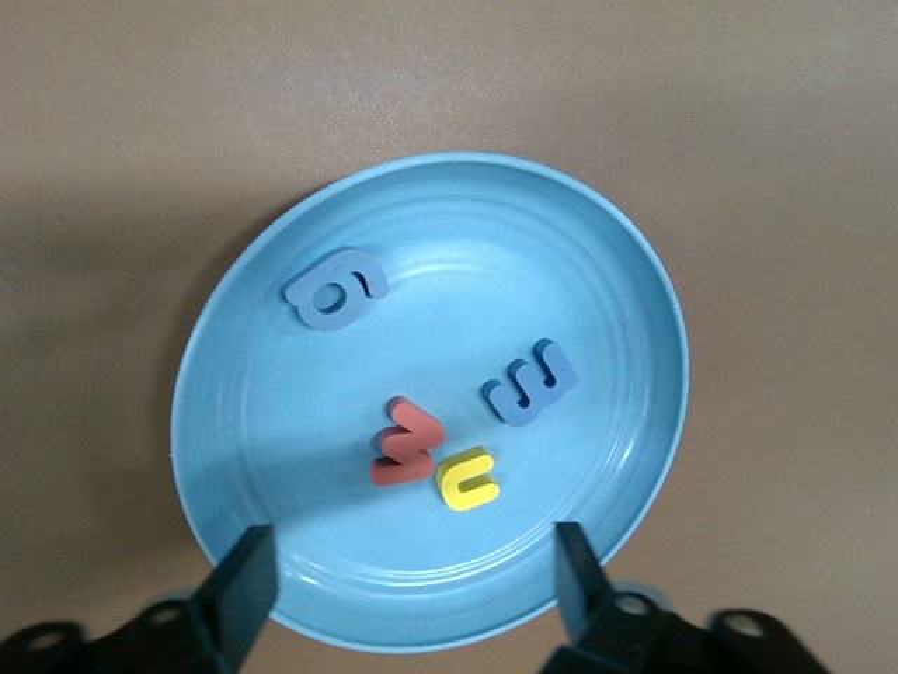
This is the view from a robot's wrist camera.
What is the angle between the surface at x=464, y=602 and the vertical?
51°.
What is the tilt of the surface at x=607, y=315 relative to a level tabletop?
21°.
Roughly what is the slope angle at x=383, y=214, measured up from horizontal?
29°.
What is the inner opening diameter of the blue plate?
18.9 cm.
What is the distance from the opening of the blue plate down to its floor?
2.3 cm.
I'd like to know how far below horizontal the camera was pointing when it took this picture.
68°.
